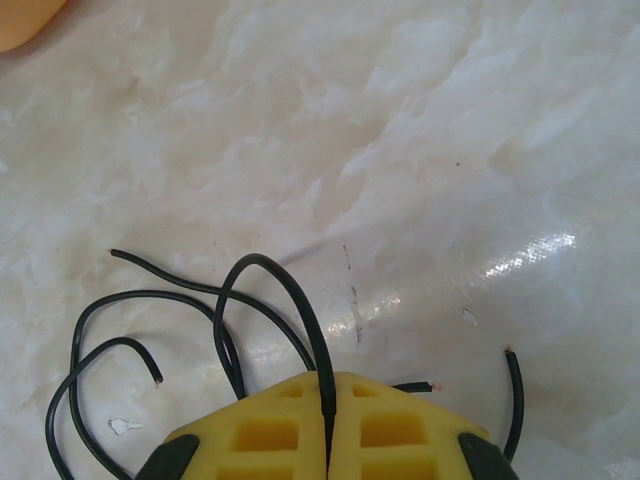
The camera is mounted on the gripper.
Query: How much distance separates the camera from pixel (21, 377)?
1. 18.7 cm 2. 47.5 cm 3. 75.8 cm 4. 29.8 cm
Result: 1.
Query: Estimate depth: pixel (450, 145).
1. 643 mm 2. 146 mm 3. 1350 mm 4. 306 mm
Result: 2.
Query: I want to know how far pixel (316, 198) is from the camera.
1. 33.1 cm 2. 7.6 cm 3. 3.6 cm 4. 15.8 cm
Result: 4.
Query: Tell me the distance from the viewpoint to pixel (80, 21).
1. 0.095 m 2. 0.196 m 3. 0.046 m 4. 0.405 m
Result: 2.
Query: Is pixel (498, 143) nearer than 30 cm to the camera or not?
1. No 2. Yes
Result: 2.
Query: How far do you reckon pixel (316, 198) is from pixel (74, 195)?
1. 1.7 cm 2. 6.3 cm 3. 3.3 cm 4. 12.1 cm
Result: 4.
